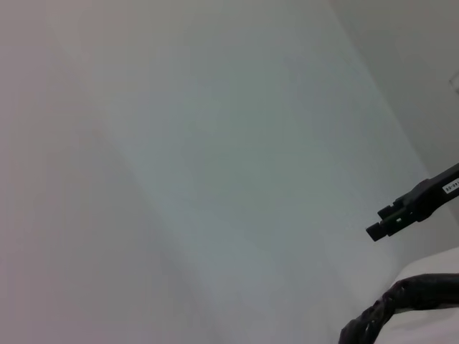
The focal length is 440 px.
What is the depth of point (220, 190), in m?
0.485
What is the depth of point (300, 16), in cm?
65.5
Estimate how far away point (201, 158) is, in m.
0.485
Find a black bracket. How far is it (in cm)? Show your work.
Pixel: (415, 208)
Edge pixels: (408, 191), (427, 218)
Span in the image = sqrt((427 - 408)^2 + (218 - 191)^2) = 33 px
Physical span ≈ 2.4 cm
Depth = focal length * physical span / span in the image = 440 * 2.4 / 33 = 32.0 cm
